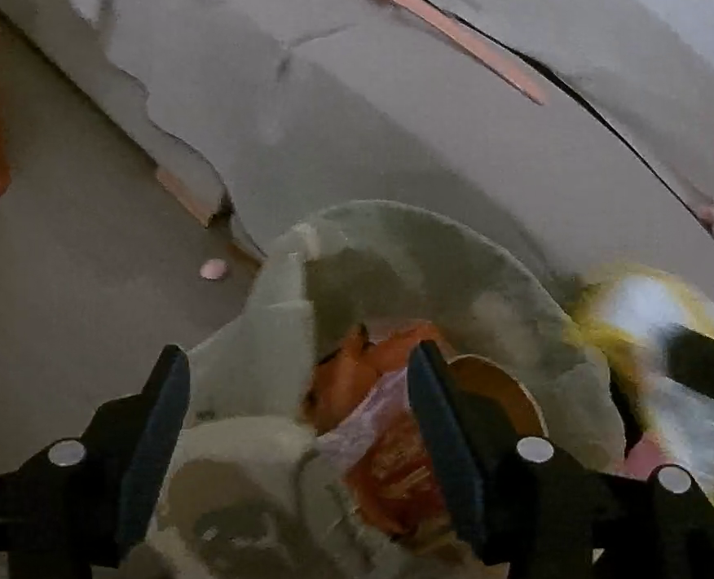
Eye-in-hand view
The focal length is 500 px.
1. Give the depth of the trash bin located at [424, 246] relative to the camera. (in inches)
~11.9 inches
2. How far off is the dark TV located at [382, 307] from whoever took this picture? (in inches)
I'd need a view that shows the dark TV, and this one doesn't.
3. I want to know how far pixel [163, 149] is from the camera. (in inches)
~31.3 inches
